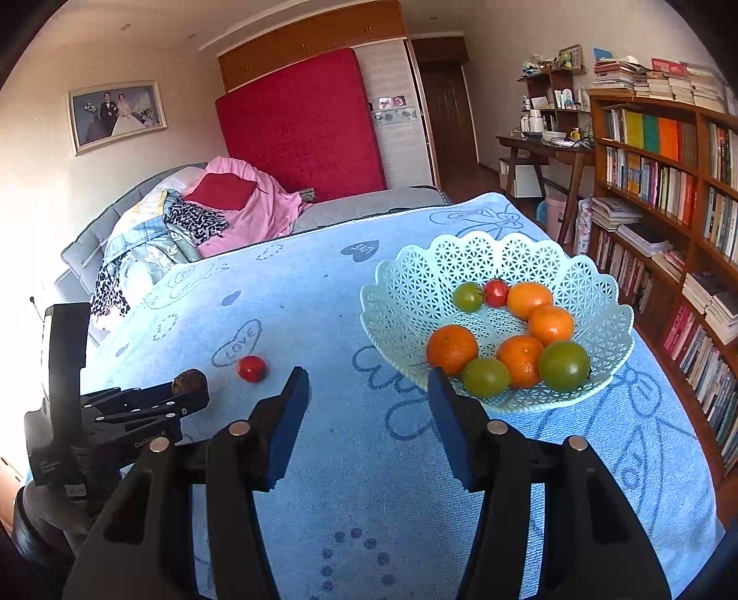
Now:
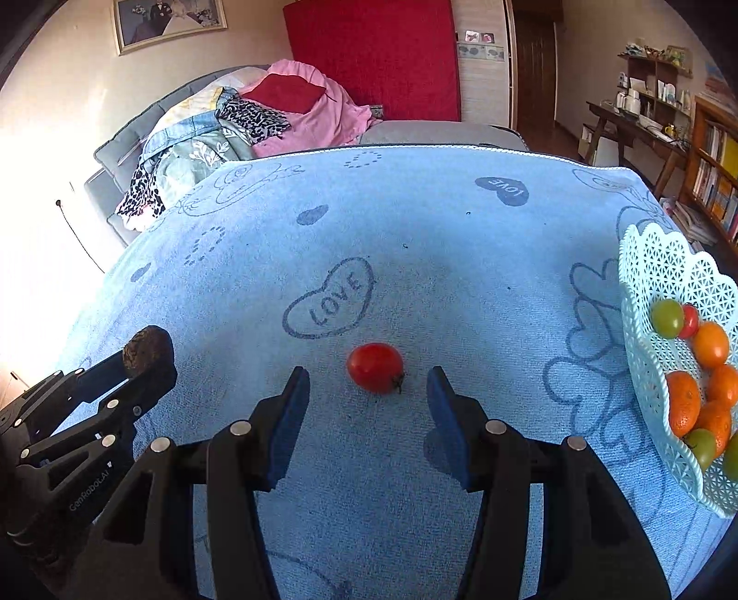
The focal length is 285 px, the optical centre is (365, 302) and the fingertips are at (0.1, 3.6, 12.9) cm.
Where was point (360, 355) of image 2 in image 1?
[247, 368]
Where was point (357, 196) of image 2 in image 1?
[258, 281]
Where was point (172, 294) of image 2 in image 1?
[146, 359]
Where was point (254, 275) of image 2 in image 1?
[195, 340]
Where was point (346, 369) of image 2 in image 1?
[241, 377]
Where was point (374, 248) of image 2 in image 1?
[264, 311]
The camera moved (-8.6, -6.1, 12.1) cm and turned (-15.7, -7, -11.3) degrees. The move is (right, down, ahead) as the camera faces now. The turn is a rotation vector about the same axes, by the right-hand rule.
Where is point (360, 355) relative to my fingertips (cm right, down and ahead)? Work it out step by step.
Match in image 1: (247, 368)
Lens distortion: small
Corrected for the turn = (247, 368) rotated by (15.7, 7, 11.3) degrees = (285, 268)
Shift in y = 268 - 355 = -87 px
Pixels from centre = 268 - 302 = -34 px
Depth = (focal length · move down - pixels from centre · move ahead) / shift = (285 · (-6.1) - (-34) · 12.1) / (-87) = (-1738.5 - (-411.4)) / (-87) = -1327.1 / (-87) = 15.3 cm
Right of the camera = (x - centre x) · depth / focal length = (360 - 365) · 15.3 / 285 = -0.3 cm
Down from the camera = (y - centre y) · depth / focal length = (355 - 302) · 15.3 / 285 = 2.8 cm
Offset = (right, down, depth) - fingertips = (-0.3, 2.8, 15.3) - (0.1, 3.6, 12.9) = (-0.4, -0.8, 2.4) cm
If I closed now, would that point be between the fingertips? no
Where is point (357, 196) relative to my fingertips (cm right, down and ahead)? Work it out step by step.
Match in image 1: (258, 281)
Lens distortion: too large to triangulate
Depth by eye ≈ 29.7 cm
Right of the camera ≈ -0.9 cm
Down from the camera ≈ -11.6 cm
Offset = (right, down, depth) - fingertips = (-0.9, -11.6, 29.7) - (0.1, 3.6, 12.9) = (-1.0, -15.2, 16.8) cm
If I closed now, would that point be between the fingertips? no
